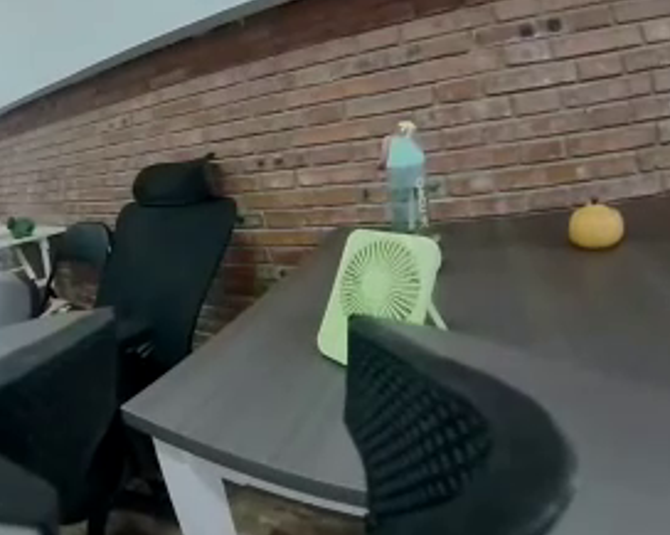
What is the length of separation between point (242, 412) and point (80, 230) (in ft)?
4.680

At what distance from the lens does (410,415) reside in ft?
0.273

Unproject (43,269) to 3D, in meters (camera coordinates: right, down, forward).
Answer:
(-1.352, 0.104, 1.466)

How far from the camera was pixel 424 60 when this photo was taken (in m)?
0.872

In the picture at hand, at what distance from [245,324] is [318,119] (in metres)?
0.655

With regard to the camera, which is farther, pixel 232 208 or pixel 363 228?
pixel 363 228

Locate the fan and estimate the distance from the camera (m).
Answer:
(383, 287), 0.458 m

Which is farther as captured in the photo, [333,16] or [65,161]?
[65,161]

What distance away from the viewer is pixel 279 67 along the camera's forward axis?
974mm

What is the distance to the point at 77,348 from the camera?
0.075 m

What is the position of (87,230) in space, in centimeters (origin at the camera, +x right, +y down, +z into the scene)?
(-103.5, -10.0, 136.7)

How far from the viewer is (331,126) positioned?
1.003m

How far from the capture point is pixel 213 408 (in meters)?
0.412

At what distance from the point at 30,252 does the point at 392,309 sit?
177.6cm

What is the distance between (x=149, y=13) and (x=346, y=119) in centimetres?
72.8

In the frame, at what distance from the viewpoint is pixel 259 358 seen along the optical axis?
1.659ft

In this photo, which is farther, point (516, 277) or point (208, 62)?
point (208, 62)

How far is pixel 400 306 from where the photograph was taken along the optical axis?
439 mm
